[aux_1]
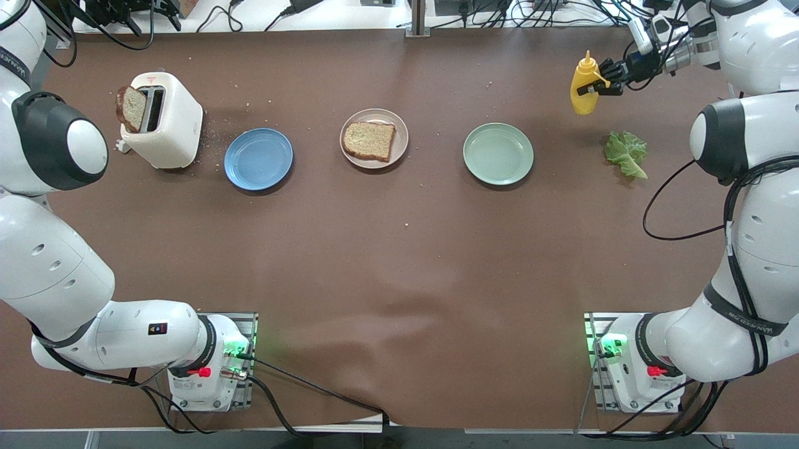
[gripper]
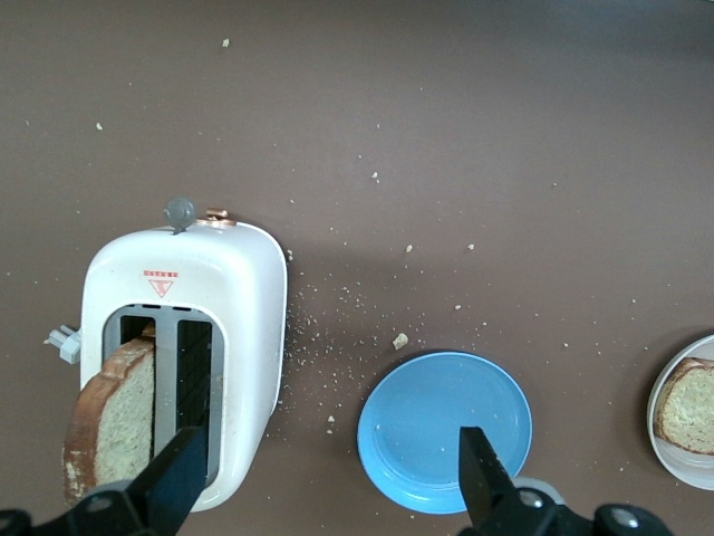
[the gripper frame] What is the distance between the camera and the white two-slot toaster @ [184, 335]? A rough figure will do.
In camera coordinates, the white two-slot toaster @ [184, 335] has a depth of 0.34 m.

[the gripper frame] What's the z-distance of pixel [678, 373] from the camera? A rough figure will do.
The estimated depth of pixel [678, 373] from the camera is 0.49 m.

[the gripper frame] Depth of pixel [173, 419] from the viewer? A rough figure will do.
The camera's distance to pixel [173, 419] comes out to 0.33 m.

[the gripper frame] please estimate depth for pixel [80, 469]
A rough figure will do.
Looking through the camera, pixel [80, 469] is about 0.25 m away.

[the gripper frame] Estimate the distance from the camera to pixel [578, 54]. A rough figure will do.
Pixel [578, 54] lies at roughly 0.45 m from the camera.

